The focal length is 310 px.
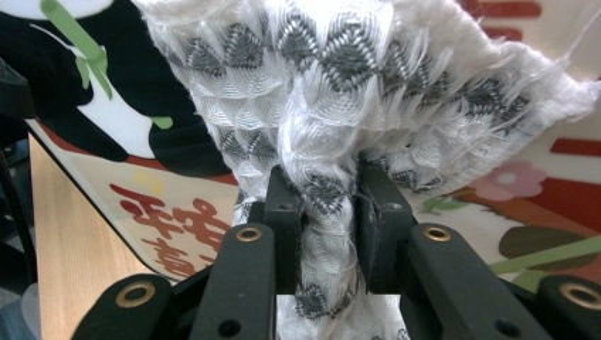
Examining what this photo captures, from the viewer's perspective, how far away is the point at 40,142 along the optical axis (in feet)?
0.58

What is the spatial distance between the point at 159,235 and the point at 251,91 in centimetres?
18.0

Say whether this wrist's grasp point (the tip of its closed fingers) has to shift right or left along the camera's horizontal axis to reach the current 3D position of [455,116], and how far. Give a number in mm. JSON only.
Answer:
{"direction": "right", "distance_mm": 30}

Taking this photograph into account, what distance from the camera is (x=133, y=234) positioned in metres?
0.23

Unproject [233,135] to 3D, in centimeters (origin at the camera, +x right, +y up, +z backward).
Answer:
(-1.8, 1.0, -8.6)

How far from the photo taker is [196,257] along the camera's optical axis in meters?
0.22

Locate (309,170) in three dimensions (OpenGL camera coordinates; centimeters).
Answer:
(0.2, 0.0, -7.5)

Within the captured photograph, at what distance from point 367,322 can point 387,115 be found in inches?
2.48

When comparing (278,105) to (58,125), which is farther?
(58,125)

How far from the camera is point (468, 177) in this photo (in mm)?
86

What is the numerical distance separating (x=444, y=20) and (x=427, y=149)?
0.111 ft

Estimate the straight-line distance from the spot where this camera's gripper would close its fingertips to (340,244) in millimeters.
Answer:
35

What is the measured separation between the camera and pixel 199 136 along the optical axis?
0.438 ft

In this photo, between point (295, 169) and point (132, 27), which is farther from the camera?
point (132, 27)

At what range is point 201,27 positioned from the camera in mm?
68

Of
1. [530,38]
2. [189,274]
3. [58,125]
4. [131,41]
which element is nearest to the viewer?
[530,38]

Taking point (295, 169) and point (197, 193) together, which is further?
point (197, 193)

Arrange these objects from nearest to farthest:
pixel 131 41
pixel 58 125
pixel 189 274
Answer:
1. pixel 131 41
2. pixel 58 125
3. pixel 189 274

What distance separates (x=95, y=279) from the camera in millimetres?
300

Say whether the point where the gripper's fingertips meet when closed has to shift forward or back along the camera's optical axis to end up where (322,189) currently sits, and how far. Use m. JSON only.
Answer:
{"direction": "back", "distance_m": 0.035}

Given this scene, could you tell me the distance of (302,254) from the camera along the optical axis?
0.271 feet

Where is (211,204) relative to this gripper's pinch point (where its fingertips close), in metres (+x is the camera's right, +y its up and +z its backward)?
(-0.057, -0.013, -0.056)

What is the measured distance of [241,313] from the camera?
4.9cm

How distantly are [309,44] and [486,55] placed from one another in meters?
0.04

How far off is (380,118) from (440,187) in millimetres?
34

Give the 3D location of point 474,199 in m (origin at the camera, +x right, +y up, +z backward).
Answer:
(0.055, -0.009, -0.096)

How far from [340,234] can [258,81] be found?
0.04 meters
